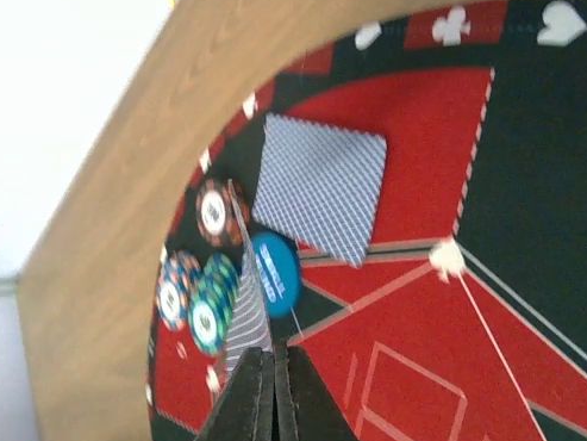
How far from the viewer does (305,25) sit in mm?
250

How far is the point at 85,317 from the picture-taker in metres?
0.524

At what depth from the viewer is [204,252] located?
1.078 feet

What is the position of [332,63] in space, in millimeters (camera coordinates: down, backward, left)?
(-79, -235, -20)

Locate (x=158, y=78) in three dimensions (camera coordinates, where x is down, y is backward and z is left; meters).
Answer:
(-0.116, -0.372, 0.110)

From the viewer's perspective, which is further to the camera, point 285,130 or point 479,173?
point 285,130

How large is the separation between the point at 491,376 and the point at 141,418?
1.133ft

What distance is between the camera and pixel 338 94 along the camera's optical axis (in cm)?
23.2

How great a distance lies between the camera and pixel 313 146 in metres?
0.243

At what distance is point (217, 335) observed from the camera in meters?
0.292

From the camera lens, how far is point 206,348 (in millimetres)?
302

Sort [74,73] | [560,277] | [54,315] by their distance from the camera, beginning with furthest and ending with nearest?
[54,315], [74,73], [560,277]

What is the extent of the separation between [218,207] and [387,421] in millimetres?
153

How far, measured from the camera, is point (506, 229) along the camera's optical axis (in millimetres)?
178

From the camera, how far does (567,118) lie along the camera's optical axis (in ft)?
0.528

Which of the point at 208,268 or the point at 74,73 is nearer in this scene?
the point at 208,268

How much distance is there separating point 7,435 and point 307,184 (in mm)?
734

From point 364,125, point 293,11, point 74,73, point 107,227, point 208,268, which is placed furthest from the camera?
point 107,227

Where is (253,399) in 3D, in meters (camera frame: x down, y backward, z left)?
(0.027, -0.070, 0.006)

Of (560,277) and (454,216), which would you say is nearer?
(560,277)

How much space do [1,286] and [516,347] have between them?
84.3 centimetres

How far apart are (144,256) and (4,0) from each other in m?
0.219

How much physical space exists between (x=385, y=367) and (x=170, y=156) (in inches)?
9.13
